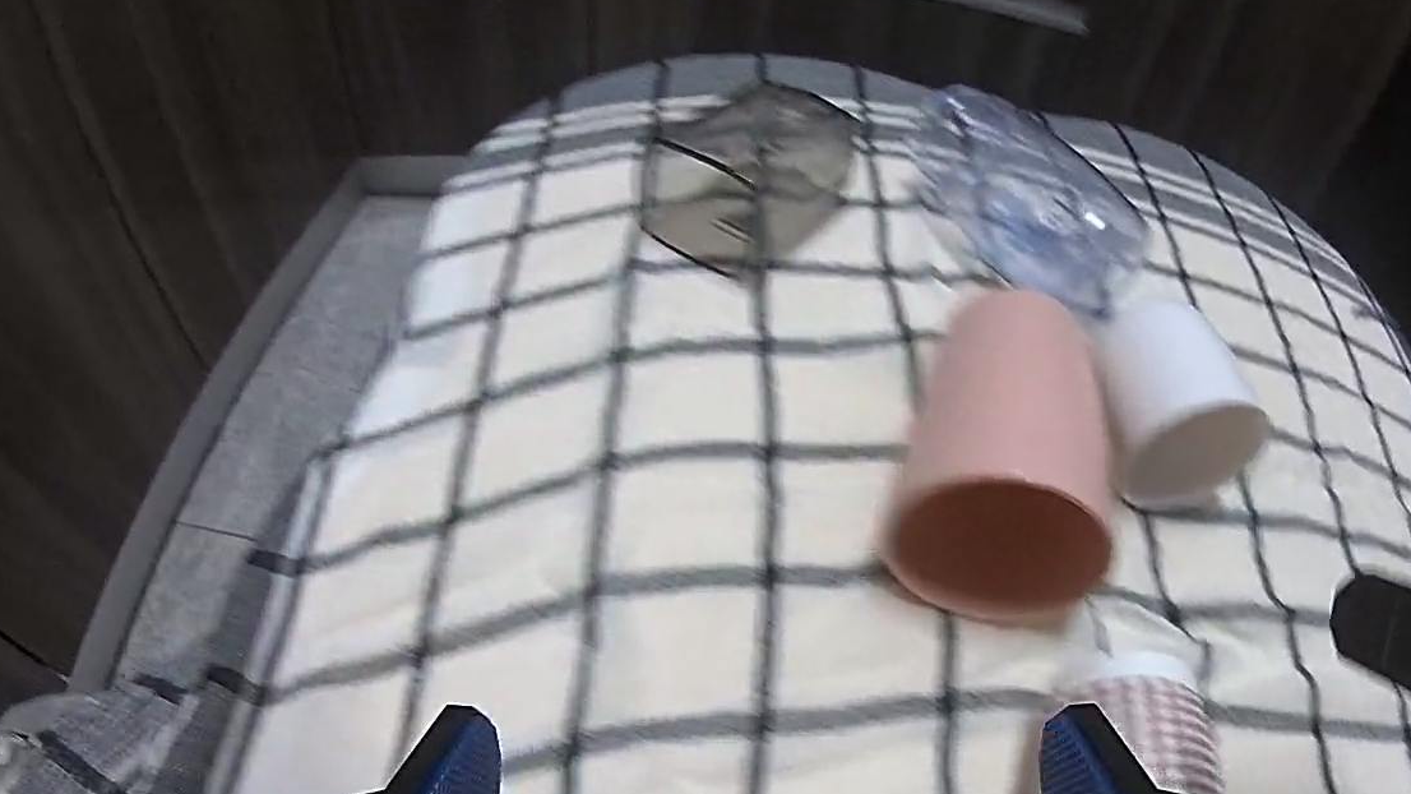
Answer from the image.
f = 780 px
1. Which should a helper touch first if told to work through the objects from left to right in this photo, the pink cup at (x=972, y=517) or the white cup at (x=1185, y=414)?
the pink cup
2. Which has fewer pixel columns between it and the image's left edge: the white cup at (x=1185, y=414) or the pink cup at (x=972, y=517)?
the pink cup
